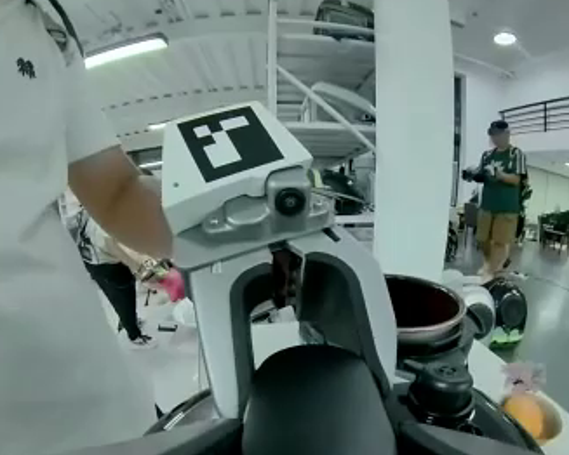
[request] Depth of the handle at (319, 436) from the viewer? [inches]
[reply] 3.0
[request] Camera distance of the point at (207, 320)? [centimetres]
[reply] 12.9
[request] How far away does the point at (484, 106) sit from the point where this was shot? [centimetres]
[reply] 554.2
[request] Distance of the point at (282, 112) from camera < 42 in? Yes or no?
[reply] no
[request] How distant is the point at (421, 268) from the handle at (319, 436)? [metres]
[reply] 1.097
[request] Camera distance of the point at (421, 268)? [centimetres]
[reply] 101.0
